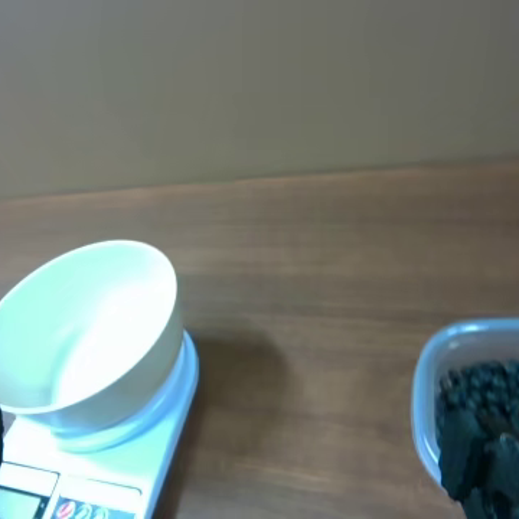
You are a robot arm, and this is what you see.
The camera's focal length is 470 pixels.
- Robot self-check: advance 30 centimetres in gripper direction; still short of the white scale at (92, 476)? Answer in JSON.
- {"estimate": false}
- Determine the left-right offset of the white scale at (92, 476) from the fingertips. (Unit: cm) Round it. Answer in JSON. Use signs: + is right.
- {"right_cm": -10}
